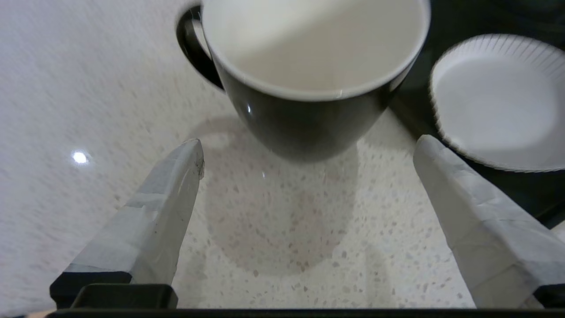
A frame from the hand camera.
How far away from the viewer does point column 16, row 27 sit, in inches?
Point column 16, row 27 sits about 10.9 in away.
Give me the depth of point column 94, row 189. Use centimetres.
The camera is 20.2 cm from point column 94, row 189.
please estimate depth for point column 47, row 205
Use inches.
Roughly 7.8 in.
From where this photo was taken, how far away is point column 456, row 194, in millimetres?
It's roughly 98 mm from the lens.
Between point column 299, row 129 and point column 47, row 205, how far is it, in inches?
approx 7.7 in
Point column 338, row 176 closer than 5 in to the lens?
Nope
